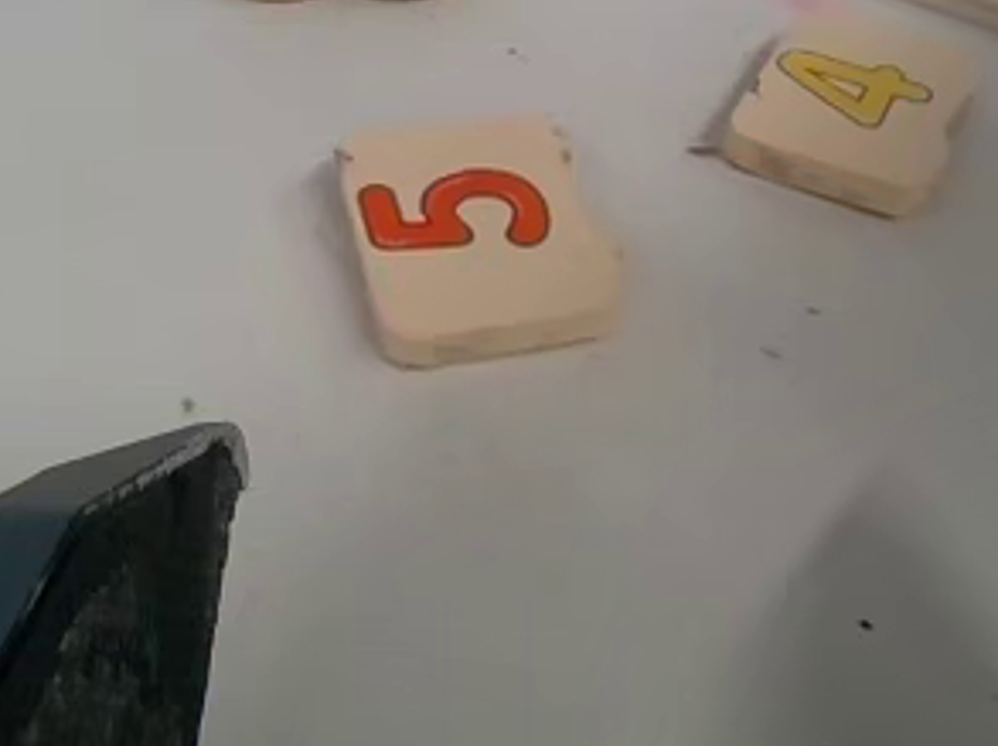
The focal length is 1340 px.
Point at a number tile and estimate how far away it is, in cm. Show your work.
Pixel: (485, 253)
Endpoints: (362, 256), (591, 218)
Size in pixels = sqrt((591 - 362)^2 + (256 - 218)^2) = 232 px
Real size ≈ 2.8 cm
Distance from the camera = focal length * real size / size in pixels = 1340 * 2.8 / 232 = 16.2 cm
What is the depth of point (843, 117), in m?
0.18
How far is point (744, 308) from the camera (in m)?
0.15
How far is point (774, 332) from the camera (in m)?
0.15
